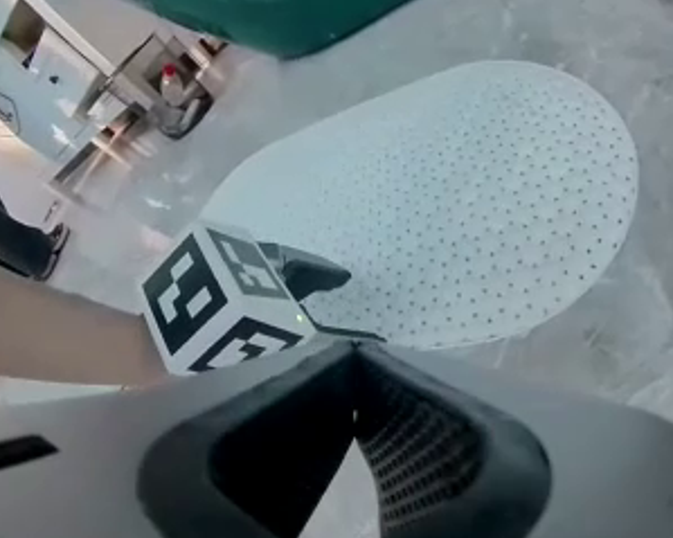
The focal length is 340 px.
the mat @ (440, 192) to the point at (496, 332) dist:
6.3 in
the mat @ (440, 192) depth:
13.9 in
more distant of the point at (174, 199) / the point at (527, 169):
the point at (174, 199)
